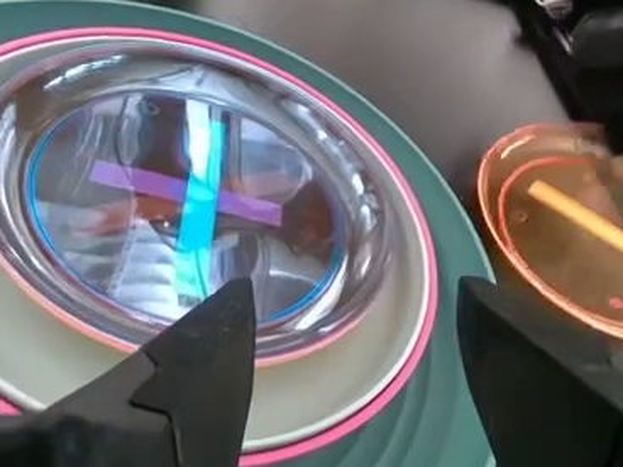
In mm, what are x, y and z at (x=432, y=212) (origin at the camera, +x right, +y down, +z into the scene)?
(55, -10, 252)

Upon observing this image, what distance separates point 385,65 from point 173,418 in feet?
1.16

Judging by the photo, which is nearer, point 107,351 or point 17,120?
point 107,351

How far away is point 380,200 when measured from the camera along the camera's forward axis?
228 millimetres

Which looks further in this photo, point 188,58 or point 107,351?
point 188,58

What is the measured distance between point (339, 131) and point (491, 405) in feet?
0.55

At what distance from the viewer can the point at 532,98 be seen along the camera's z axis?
0.44 m

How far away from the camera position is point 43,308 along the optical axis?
0.15 m

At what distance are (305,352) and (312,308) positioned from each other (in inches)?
0.73

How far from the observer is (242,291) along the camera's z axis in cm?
10.1

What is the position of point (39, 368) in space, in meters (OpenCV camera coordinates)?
(-0.071, 0.035, 0.141)

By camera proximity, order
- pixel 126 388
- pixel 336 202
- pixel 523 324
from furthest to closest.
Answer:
pixel 336 202 > pixel 523 324 > pixel 126 388

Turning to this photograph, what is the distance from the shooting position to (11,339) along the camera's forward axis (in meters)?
0.14

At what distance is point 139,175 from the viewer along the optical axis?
203 mm

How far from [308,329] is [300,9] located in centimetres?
27.2

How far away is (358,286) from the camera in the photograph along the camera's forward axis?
203 mm

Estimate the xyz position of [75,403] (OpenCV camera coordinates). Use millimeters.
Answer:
(-26, 19, 61)

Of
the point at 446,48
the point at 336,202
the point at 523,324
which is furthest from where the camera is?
the point at 446,48

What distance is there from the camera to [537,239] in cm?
31.6

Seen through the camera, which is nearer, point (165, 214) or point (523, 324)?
point (523, 324)

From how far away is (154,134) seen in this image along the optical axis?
21.5 centimetres

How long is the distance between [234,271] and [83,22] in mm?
131

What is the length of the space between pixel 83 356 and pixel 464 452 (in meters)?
0.12
